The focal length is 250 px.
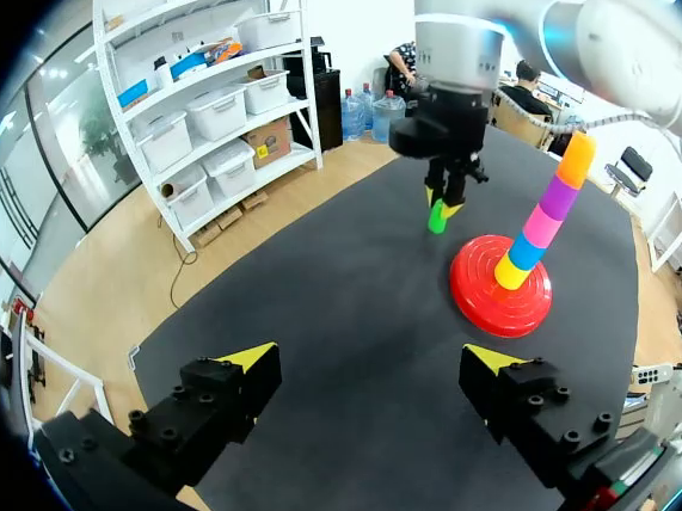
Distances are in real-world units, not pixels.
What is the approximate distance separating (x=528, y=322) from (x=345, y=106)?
6.871 feet

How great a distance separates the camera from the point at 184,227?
51.30 inches

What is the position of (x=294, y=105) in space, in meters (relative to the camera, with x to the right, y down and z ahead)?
(-0.316, -0.935, 1.363)

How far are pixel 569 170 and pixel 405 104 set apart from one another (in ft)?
6.960

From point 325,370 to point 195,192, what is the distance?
134.5 centimetres

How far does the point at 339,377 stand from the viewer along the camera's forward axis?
277 millimetres

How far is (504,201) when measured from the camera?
0.448 meters

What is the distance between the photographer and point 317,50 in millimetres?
1424

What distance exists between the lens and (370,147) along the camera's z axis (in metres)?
2.008

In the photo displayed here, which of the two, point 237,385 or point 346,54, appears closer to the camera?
point 237,385

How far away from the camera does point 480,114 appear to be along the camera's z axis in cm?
21.3

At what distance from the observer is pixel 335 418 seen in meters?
0.246

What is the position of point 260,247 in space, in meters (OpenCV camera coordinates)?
(-0.136, -0.013, 0.413)

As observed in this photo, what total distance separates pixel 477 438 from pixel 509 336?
0.480 feet

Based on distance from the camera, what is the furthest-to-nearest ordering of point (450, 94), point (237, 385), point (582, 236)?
point (582, 236)
point (450, 94)
point (237, 385)

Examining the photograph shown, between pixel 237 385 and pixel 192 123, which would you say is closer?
pixel 237 385

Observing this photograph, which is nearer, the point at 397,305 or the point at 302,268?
the point at 397,305

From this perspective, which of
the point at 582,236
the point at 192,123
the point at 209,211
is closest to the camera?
the point at 582,236

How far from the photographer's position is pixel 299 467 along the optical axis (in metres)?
0.208

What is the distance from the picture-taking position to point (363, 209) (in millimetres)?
452

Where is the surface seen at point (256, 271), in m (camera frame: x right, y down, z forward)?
(-0.135, 0.025, 0.383)

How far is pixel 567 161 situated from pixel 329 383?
359mm

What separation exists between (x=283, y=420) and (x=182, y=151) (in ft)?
4.301
